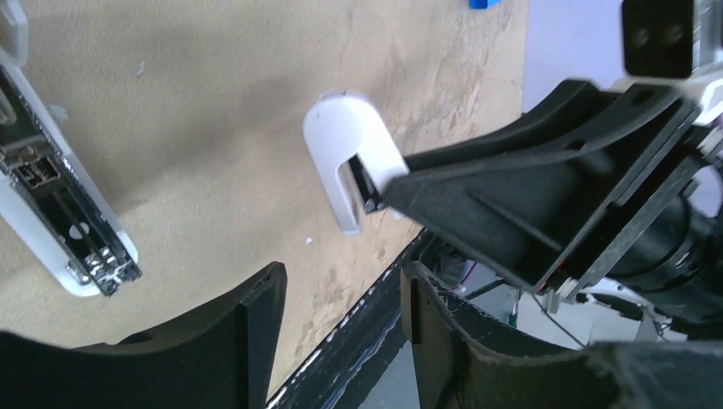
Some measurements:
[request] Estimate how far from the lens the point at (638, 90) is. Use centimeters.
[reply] 15 centimeters.
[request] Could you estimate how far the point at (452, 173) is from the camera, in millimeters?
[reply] 154 millimeters.
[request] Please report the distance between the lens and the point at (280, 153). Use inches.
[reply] 9 inches.
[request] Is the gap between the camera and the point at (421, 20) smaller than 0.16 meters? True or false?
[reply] False.
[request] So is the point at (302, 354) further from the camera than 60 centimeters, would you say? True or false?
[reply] False.
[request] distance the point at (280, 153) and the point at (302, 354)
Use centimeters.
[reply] 16 centimeters.
